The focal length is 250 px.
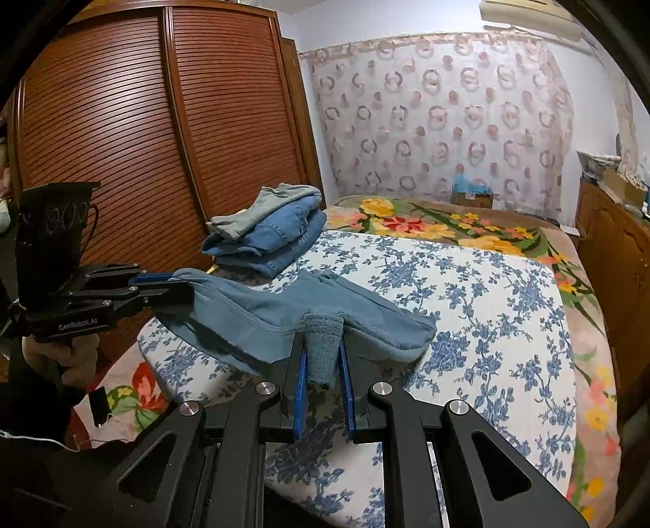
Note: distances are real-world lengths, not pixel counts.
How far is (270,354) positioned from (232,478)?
0.361 ft

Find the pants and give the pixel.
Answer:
[325,301]

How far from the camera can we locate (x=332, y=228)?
4.099ft

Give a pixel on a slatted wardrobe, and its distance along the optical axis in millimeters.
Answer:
(142,142), 654 millimeters

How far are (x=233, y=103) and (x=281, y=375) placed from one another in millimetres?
1246

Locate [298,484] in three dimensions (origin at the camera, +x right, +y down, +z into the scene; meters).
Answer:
(-0.021, 0.194, 0.186)

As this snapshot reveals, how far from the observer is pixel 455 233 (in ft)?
3.443

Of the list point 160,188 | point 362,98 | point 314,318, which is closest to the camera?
point 314,318

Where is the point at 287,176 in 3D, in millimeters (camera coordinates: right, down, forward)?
(-181, -576, 1324)

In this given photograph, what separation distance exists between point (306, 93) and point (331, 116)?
1.135 ft

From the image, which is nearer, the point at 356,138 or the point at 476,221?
the point at 476,221

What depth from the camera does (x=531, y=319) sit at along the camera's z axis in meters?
0.279

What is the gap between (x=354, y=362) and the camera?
95mm

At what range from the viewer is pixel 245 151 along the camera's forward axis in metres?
1.056

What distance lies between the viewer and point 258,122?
3.498ft

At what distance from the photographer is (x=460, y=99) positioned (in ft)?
4.481

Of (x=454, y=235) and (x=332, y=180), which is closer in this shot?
(x=454, y=235)

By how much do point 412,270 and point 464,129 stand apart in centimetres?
184.5

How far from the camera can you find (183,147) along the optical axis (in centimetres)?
79.4
